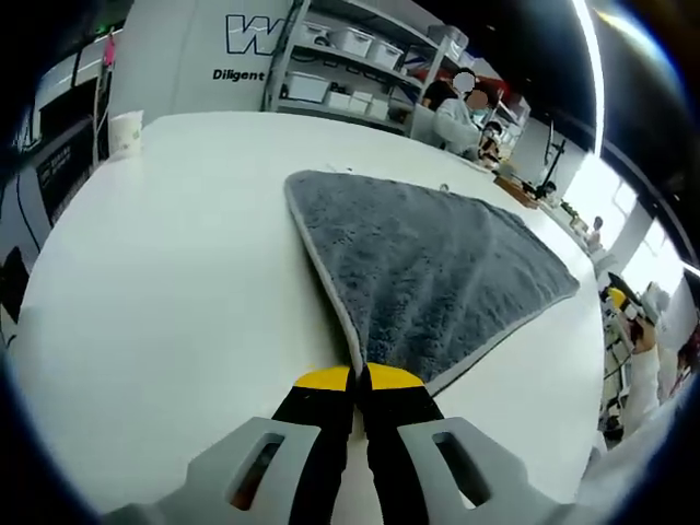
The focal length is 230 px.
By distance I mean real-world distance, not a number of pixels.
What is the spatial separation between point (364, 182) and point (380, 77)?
113.83 inches

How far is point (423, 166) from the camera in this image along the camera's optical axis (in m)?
0.62

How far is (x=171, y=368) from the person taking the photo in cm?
9.2

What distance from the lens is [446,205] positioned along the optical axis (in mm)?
368

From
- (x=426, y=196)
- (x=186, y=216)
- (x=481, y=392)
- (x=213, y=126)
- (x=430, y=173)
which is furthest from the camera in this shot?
(x=430, y=173)

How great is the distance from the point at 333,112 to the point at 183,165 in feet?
6.62

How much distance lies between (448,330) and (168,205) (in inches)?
11.77

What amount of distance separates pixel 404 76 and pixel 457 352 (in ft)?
8.12

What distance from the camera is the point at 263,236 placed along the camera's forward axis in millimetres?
198

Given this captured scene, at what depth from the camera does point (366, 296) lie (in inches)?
6.26

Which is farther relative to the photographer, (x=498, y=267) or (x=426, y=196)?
(x=426, y=196)

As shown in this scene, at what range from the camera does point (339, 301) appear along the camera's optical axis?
15.0cm

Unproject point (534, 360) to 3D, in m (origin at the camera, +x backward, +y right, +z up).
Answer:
(-0.181, 0.200, -0.108)

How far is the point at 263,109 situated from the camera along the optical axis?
186.3 centimetres

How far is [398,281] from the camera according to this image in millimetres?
181

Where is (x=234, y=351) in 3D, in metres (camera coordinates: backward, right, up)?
(-0.118, -0.071, -0.053)

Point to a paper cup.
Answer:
(126, 132)

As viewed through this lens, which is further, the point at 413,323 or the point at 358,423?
the point at 413,323
